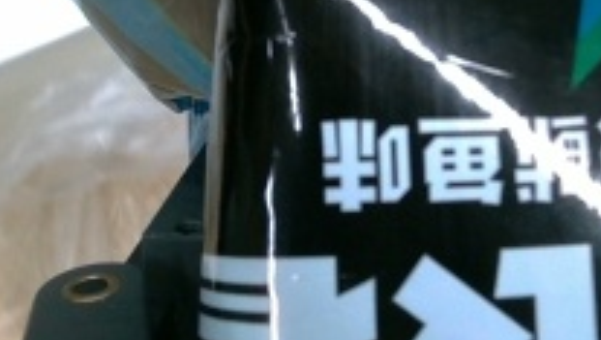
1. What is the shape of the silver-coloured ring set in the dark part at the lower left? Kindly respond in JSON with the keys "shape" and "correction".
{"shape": "round", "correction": "The ring is brass or gold in colour rather than silver."}
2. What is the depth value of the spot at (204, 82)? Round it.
5 inches
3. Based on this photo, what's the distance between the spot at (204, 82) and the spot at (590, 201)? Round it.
3 inches
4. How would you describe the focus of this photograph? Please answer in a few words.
Soft and somewhat blurry.
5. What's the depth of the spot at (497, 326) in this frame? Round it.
2 inches
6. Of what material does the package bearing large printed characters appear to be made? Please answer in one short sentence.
It appears to be made of glossy, flexible plastic film.
